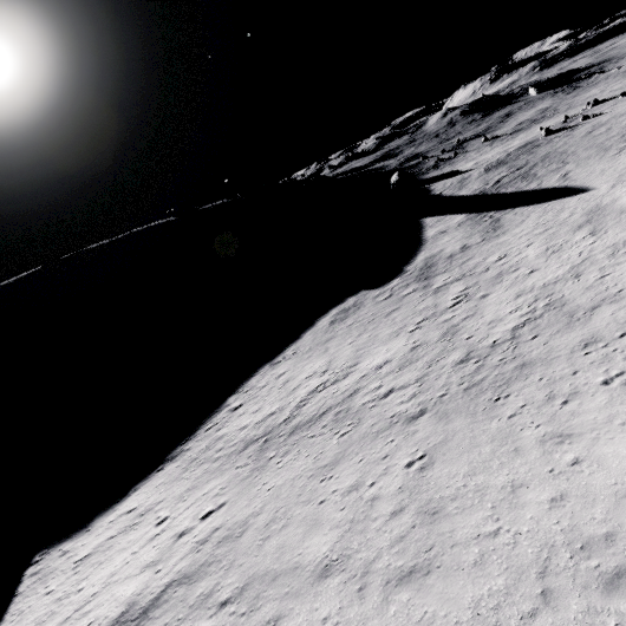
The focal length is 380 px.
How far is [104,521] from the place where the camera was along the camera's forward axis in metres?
21.7

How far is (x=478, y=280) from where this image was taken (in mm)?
25886

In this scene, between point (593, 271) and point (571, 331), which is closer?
point (571, 331)

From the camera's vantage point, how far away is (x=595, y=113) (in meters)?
51.7

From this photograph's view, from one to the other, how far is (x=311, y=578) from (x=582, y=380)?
10.4m

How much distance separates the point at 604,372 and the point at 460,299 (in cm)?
1183

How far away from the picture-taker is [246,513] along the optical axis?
15497mm

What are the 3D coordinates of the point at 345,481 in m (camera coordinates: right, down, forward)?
(1.13, 6.04, 14.09)

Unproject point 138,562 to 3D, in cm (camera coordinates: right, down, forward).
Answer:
(-756, 1075, 1647)

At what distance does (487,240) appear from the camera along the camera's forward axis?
108ft

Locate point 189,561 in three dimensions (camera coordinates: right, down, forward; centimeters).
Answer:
(-475, 946, 1469)

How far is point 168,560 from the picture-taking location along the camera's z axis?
50.8 ft

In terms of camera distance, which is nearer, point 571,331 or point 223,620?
point 223,620

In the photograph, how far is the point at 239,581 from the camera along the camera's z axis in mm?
12323

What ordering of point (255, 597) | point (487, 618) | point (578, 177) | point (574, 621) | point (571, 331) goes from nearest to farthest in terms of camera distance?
point (574, 621)
point (487, 618)
point (255, 597)
point (571, 331)
point (578, 177)

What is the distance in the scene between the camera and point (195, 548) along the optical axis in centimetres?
1524

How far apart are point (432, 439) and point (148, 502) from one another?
1656cm

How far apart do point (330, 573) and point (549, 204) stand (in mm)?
33253

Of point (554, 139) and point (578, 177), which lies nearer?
point (578, 177)

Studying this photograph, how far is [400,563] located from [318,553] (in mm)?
2770

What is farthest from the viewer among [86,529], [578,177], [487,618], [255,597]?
[578,177]

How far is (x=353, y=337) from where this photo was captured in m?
26.9

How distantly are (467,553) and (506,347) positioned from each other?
31.8 ft
